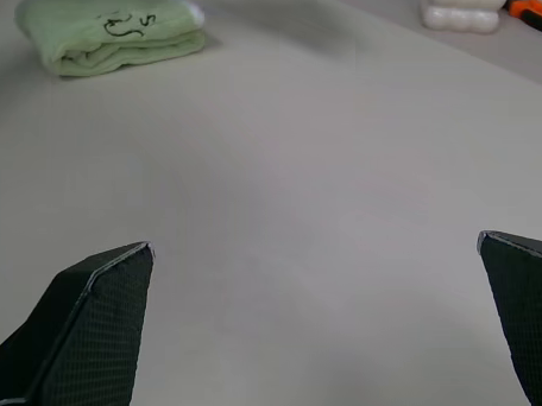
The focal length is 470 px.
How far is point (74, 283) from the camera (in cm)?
7.2
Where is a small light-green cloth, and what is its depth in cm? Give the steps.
Pixel: (87, 30)
Edges: (21, 30), (201, 30)
Size in the image = 201 - 21 = 180 px
Physical size ~ 16.6 cm
Distance from the camera = focal length * physical size / size in the image = 470 * 16.6 / 180 = 43.3 cm
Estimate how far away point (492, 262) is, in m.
0.10
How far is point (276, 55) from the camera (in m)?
0.48
